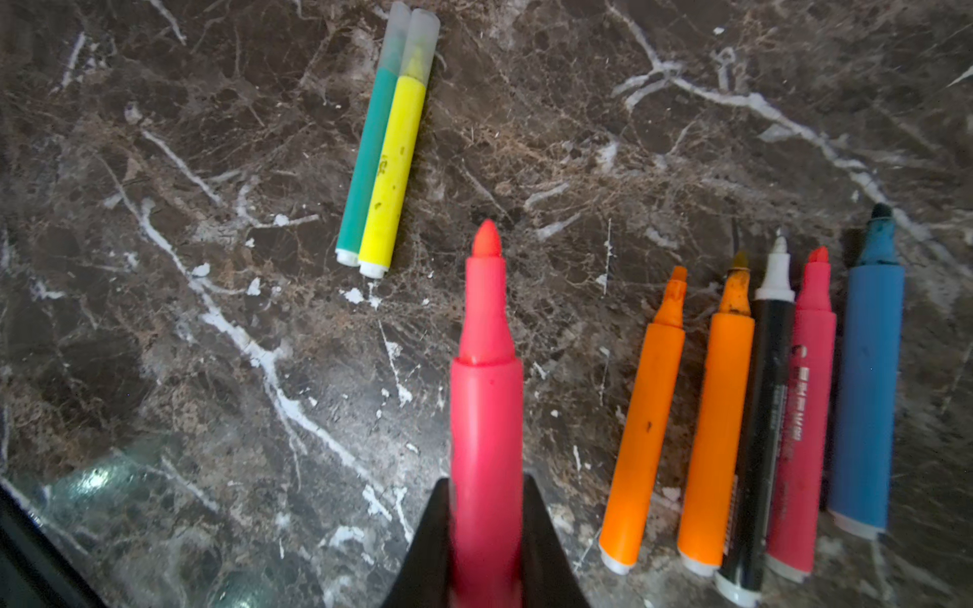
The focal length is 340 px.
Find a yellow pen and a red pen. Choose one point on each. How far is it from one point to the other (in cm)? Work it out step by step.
Yellow pen: pixel (423, 24), depth ~ 18.1 cm
Red pen: pixel (488, 370), depth ~ 6.5 cm
Gap across the image ~ 15.3 cm
Depth gap = 18.1 - 6.5 = 11.6 cm
Distance = sqrt(gap across the image**2 + depth gap**2) = sqrt(15.3**2 + 11.6**2) = 19.2 cm
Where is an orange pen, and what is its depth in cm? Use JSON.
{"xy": [633, 482], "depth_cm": 14.2}
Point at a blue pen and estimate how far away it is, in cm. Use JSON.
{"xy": [876, 277], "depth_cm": 13.5}
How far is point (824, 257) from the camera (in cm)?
14.2
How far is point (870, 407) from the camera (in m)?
0.130
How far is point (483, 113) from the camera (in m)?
0.183
